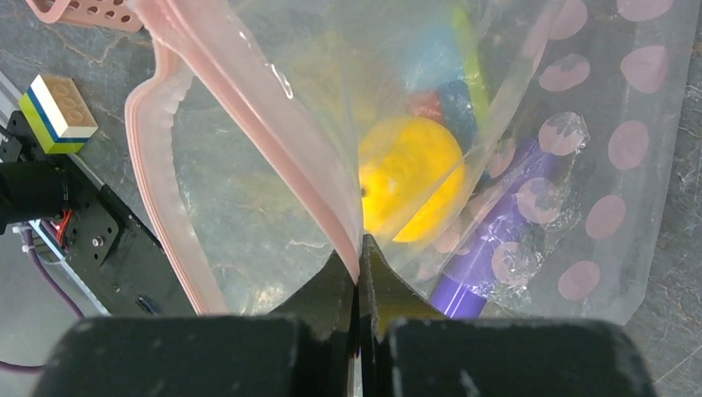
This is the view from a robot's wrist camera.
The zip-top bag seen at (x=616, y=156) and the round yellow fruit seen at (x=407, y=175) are 132 mm apart.
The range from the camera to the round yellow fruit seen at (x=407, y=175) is 259 mm.
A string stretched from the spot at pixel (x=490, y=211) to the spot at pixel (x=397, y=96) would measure 103 mm.
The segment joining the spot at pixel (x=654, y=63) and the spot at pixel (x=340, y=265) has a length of 242 mm.
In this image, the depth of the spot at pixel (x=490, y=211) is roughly 272 mm.
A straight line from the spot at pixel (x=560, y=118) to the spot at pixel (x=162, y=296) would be 398 mm long.
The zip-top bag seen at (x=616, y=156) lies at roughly 251 mm from the camera.
